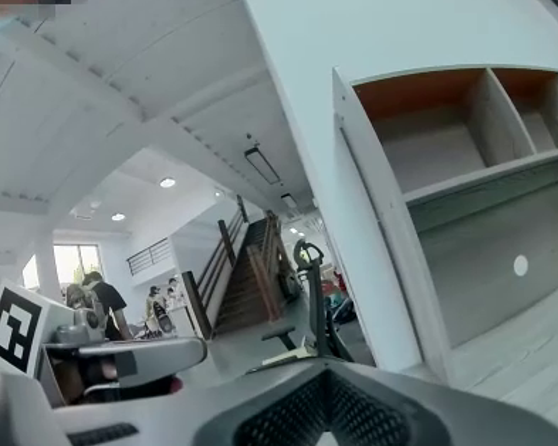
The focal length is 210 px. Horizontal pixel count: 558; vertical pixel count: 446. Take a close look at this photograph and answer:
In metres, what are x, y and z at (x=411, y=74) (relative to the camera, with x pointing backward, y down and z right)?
(-0.306, -0.275, 0.214)

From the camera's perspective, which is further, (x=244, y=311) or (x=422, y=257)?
(x=244, y=311)

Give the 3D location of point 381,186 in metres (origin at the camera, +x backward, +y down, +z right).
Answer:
(-0.325, -0.063, 0.163)

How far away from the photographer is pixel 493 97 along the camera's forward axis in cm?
27.8

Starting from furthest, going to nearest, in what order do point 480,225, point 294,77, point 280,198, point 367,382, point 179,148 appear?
1. point 280,198
2. point 179,148
3. point 294,77
4. point 480,225
5. point 367,382

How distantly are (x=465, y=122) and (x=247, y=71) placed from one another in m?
1.852

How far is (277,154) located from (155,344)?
3.354 m

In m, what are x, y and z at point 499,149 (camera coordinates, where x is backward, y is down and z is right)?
(-0.308, -0.181, 0.448)

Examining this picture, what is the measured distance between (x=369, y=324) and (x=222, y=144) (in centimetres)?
291.5

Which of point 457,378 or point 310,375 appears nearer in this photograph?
point 310,375

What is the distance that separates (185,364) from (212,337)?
3930 mm

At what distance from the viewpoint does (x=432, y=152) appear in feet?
1.298

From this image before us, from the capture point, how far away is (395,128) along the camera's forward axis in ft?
1.386

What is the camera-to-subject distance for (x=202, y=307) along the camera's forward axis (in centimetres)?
360.3

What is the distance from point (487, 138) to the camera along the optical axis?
0.332m

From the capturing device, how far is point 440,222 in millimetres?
367

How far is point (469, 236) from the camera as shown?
349 mm

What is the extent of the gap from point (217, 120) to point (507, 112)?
2601 mm

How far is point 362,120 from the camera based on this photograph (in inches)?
12.16

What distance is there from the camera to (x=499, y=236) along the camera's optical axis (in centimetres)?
32.7

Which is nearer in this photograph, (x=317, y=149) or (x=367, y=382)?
(x=367, y=382)

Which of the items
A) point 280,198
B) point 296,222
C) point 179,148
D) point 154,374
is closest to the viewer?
point 154,374

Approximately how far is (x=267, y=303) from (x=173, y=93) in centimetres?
293.7
